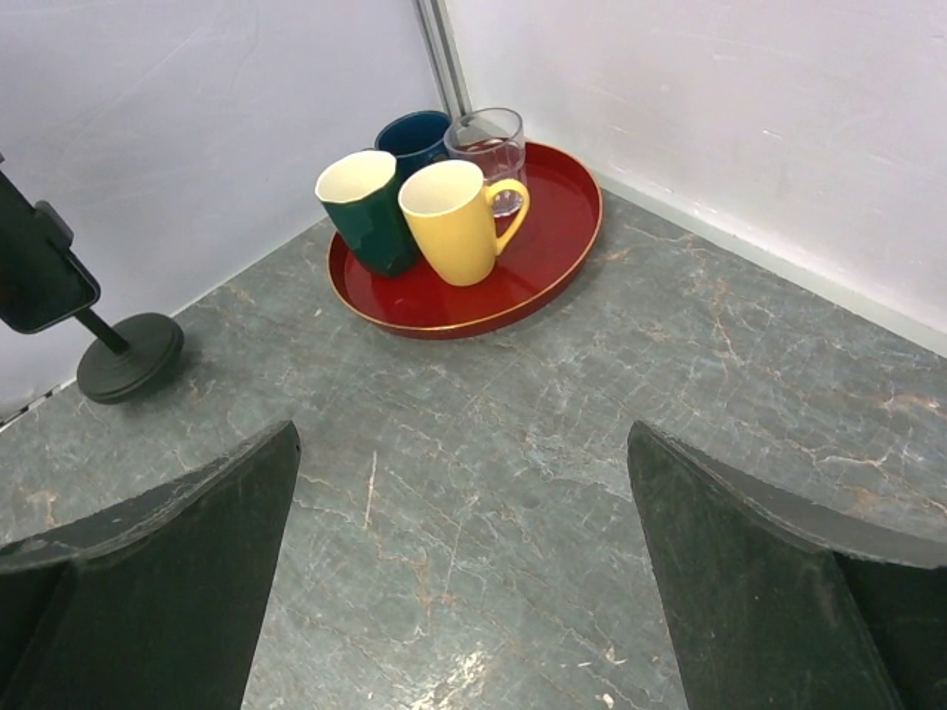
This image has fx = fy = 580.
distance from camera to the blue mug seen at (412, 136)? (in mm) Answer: Maybe 660 millimetres.
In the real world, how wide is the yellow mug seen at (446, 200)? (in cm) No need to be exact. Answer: Probably around 11 centimetres.
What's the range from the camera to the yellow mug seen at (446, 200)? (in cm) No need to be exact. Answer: 53 centimetres, roughly.
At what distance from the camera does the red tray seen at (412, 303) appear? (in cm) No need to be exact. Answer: 59 centimetres, roughly.
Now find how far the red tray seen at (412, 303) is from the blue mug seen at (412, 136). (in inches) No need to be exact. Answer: Close to 8 inches.
